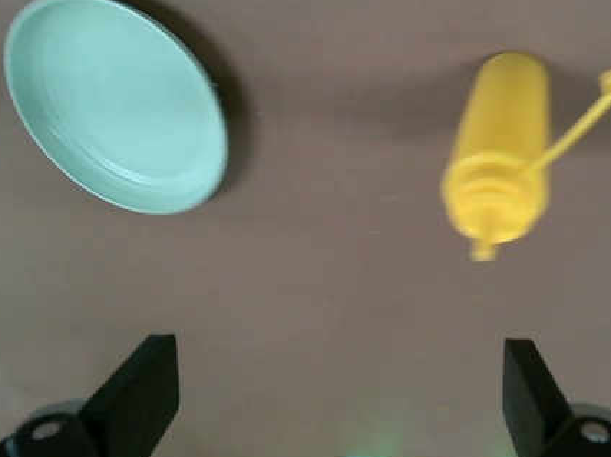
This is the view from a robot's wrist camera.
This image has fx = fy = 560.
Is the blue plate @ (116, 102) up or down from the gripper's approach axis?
Move the gripper up.
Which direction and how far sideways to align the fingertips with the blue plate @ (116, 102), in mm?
214 mm to the left, more or less.
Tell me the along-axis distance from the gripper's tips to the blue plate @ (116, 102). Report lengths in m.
About 0.320 m.
